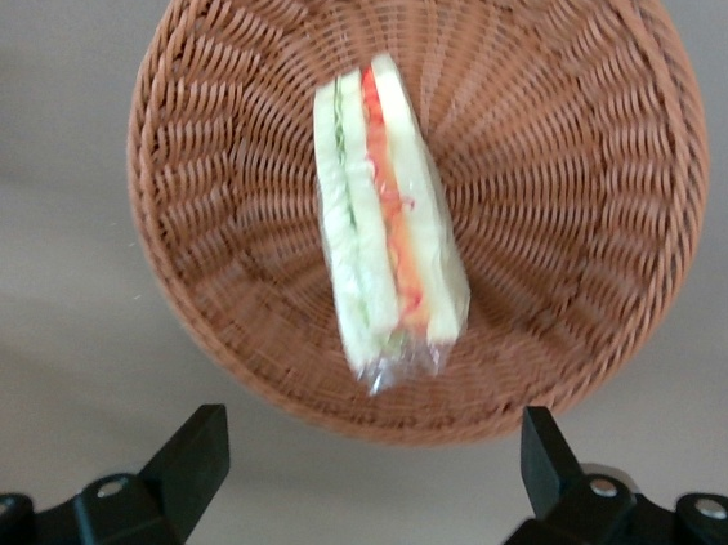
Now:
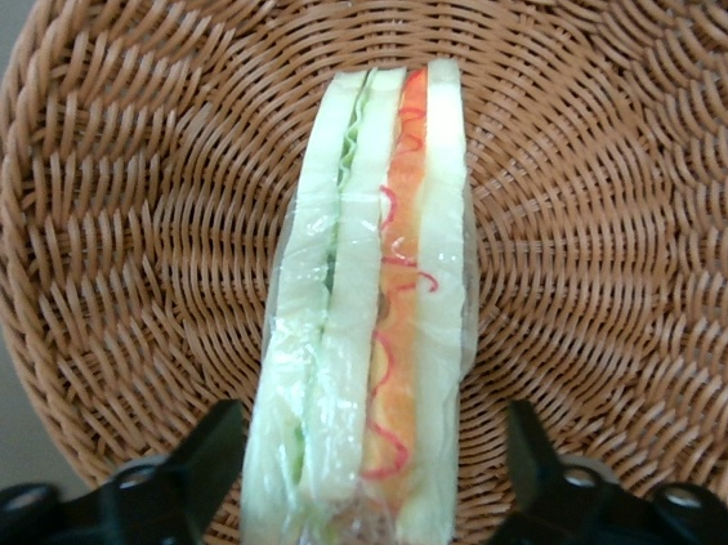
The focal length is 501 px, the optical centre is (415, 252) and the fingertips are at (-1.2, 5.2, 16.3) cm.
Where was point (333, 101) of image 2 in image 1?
[320, 111]
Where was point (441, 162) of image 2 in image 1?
[396, 127]
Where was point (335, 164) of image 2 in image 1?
[335, 151]
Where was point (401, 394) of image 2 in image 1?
[409, 267]
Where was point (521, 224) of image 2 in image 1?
[474, 145]
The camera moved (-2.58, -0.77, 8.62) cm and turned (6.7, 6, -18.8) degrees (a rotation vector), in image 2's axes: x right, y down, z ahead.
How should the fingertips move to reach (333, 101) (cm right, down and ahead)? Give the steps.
Same point in image 1: (320, 111)
Lens distortion: small
With the camera's turn undone = (320, 111) rotated by (-6.7, -6, 18.8) degrees = (310, 138)
Parallax in y = 138 - 101 = 37 px
Pixels from centre = 138 - 252 = -114 px
Depth = (focal length * move down - pixels from centre * move ahead) / parallax = (501 * (-0.77) - (-114) * 8.62) / 37 = (-385.77 - (-982.68)) / 37 = 596.91 / 37 = 16.1 cm
Right of the camera = (x - centre x) * depth / focal length = (333 - 415) * 16.1 / 501 = -2.6 cm
Down from the camera = (y - centre y) * depth / focal length = (101 - 252) * 16.1 / 501 = -4.9 cm
From the fingertips = (right, down, depth) - fingertips = (-2.6, -4.9, 16.1) - (-1.2, 5.2, 16.3) = (-1.4, -10.1, -0.2) cm
If I closed now, would that point be between the fingertips? no
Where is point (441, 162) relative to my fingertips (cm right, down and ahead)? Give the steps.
Same point in image 1: (396, 127)
Lens distortion: small
With the camera's turn undone = (396, 127) rotated by (-6.7, -6, 18.8) degrees = (376, 178)
Parallax in x = 376 - 441 = -65 px
Pixels from centre = 376 - 415 = -39 px
Depth = (focal length * move right - pixels from centre * move ahead) / parallax = (501 * (-2.58) - (-39) * 8.62) / (-65) = (-1292.58 - (-336.18)) / (-65) = -956.4 / (-65) = 14.7 cm
Right of the camera = (x - centre x) * depth / focal length = (441 - 415) * 14.7 / 501 = 0.8 cm
Down from the camera = (y - centre y) * depth / focal length = (162 - 252) * 14.7 / 501 = -2.6 cm
From the fingertips = (right, down, depth) - fingertips = (0.8, -2.6, 14.7) - (-1.2, 5.2, 16.3) = (2.0, -7.8, -1.6) cm
If I closed now, would that point be between the fingertips? no
